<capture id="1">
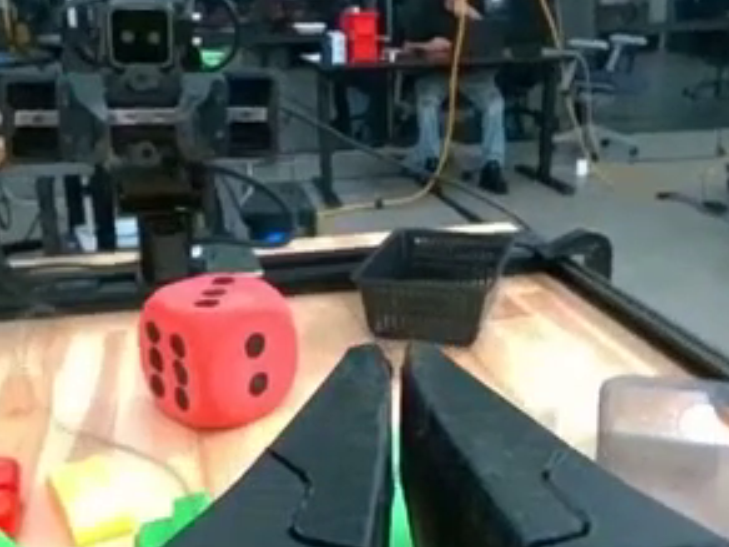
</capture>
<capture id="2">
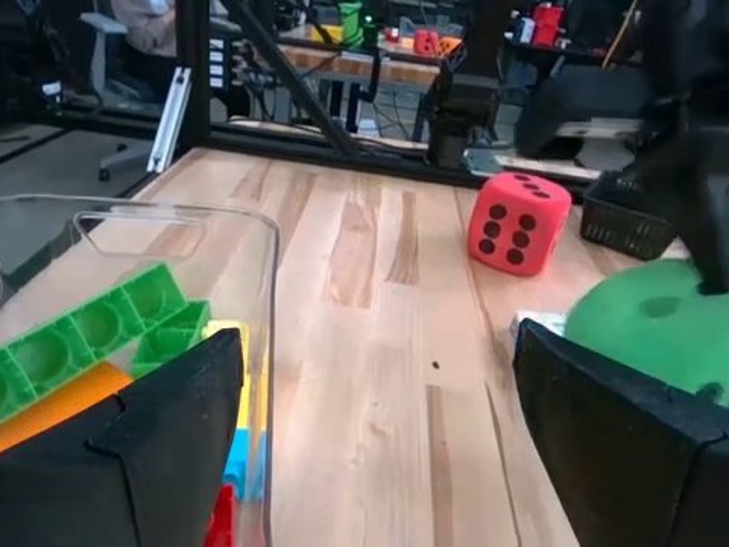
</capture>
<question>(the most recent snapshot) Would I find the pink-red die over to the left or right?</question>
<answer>right</answer>
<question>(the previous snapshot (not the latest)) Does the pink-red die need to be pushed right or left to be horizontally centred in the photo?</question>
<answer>right</answer>
